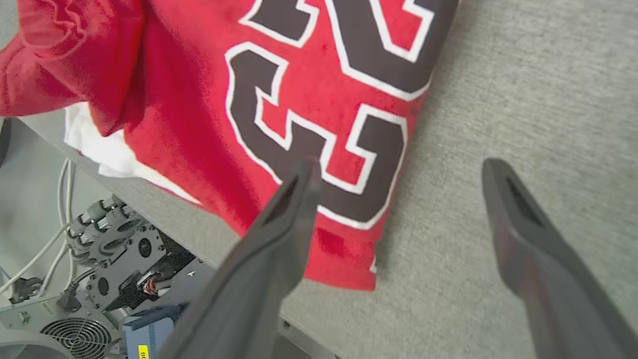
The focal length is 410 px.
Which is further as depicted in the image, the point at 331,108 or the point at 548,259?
the point at 331,108

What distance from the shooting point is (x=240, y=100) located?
0.541 ft

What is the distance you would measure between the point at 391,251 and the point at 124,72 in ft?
0.46

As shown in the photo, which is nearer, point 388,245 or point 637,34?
point 637,34

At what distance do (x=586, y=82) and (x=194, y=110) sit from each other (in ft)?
0.53

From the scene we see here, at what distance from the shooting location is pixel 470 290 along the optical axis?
149mm

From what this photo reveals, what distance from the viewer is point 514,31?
127mm

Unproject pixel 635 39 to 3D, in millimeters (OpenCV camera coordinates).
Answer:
(97, -43, 108)

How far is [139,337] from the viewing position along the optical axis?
576 millimetres

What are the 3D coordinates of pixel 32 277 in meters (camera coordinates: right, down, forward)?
(-0.628, 0.214, 1.032)

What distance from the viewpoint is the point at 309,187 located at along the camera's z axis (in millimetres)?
99

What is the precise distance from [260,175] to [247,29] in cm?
5.7

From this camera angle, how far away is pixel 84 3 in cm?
18.5

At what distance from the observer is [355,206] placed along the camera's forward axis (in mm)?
146

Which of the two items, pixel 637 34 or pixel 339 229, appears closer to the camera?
pixel 637 34

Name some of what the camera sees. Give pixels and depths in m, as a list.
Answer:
- garment (240, 66): 0.161 m

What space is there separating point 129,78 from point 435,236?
0.497 feet

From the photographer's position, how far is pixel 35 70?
0.611ft
